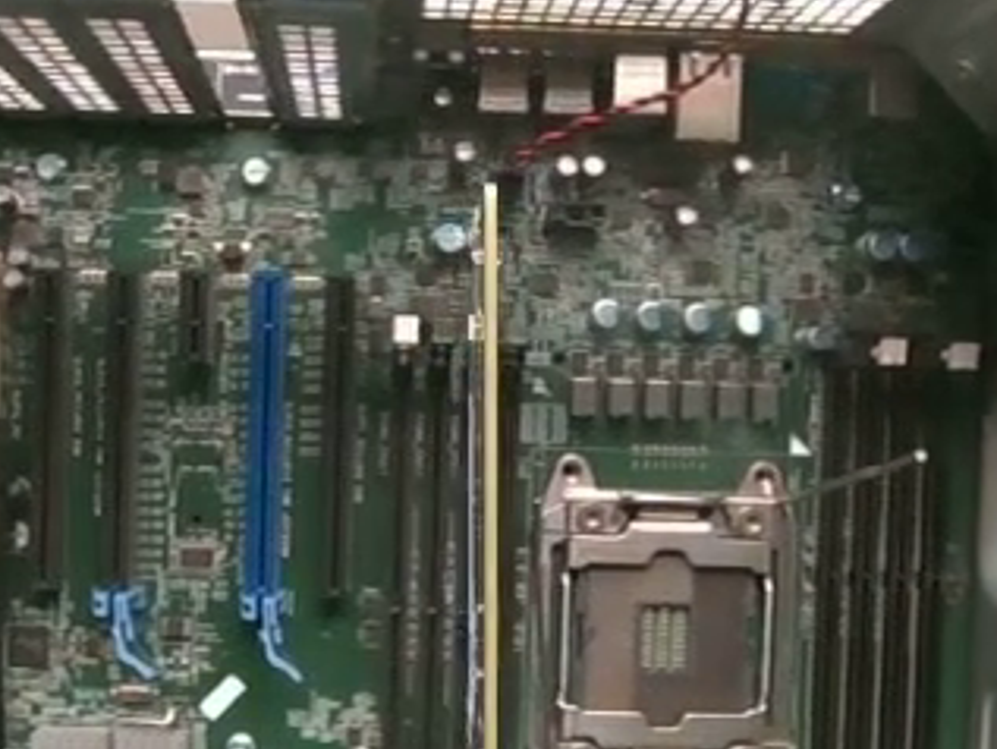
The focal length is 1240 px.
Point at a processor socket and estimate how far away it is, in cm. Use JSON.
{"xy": [665, 602], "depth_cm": 35.7}
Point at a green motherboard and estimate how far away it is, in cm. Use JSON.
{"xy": [237, 376], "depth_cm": 35.6}
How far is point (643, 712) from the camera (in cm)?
35.7
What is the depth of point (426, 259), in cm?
35.7
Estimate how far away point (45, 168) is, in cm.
35.3
